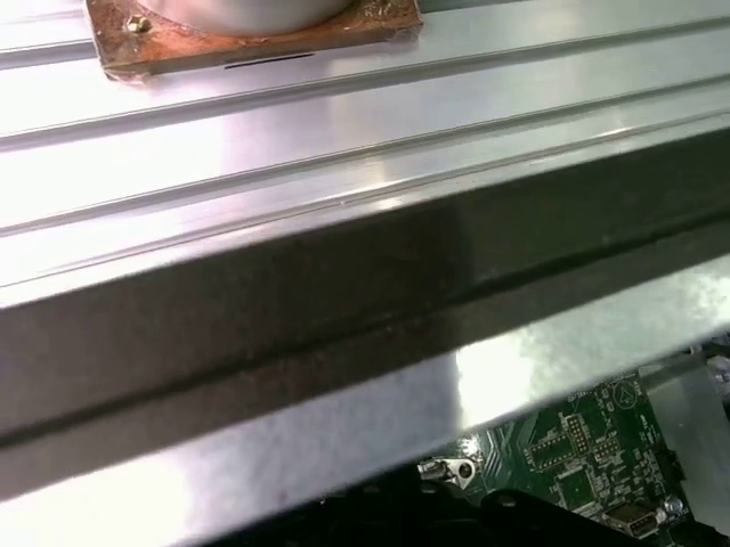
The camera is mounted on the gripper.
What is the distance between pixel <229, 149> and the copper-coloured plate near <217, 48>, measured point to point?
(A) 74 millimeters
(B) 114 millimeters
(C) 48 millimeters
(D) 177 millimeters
C
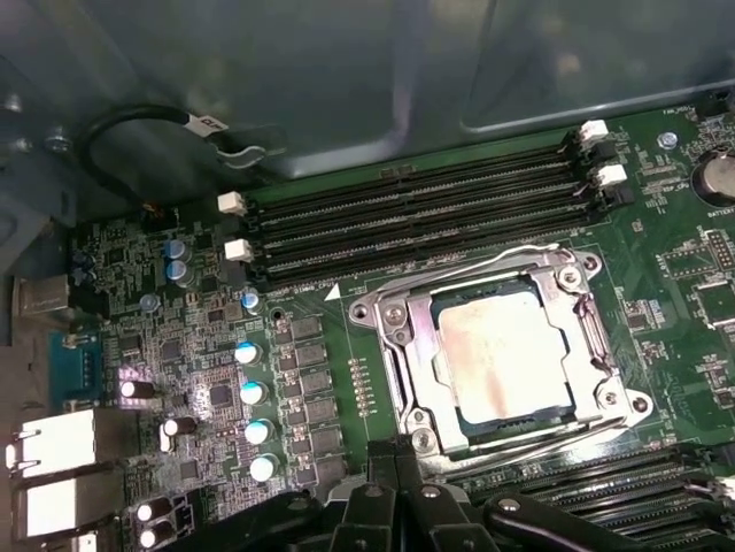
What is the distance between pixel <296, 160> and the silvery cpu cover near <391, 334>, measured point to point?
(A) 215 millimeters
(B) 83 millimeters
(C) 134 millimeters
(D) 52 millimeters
B
